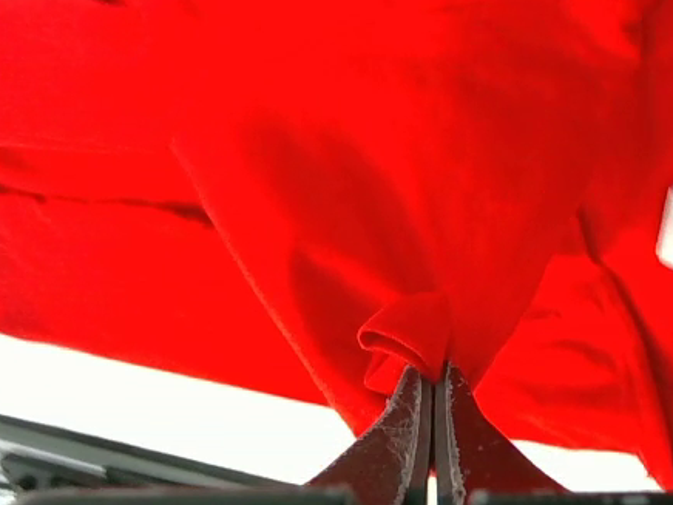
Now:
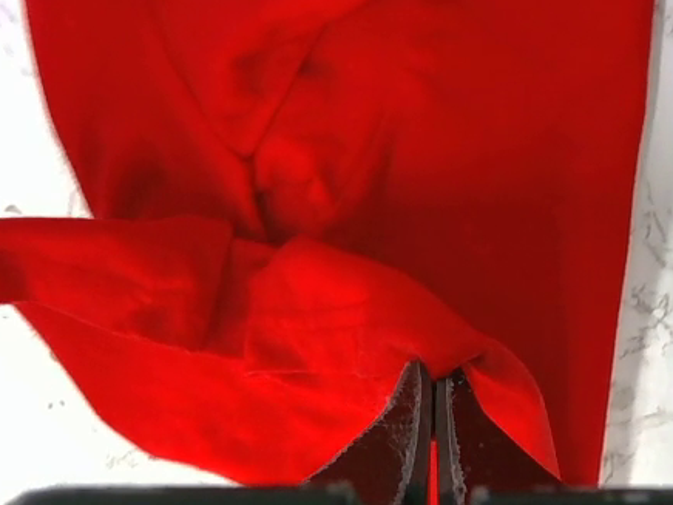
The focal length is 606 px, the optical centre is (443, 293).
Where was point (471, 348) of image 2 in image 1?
moved
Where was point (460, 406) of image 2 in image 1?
on the gripper
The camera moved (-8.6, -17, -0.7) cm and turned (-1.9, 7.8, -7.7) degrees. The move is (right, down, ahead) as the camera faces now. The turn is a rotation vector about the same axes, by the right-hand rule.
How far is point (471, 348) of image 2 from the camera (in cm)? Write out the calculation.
Match in image 1: it moved, so can't triangulate
Estimated depth ≈ 14.6 cm
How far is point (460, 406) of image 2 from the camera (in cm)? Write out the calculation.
Match in image 1: it moves with the camera, so can't triangulate
Estimated depth ≈ 11.2 cm
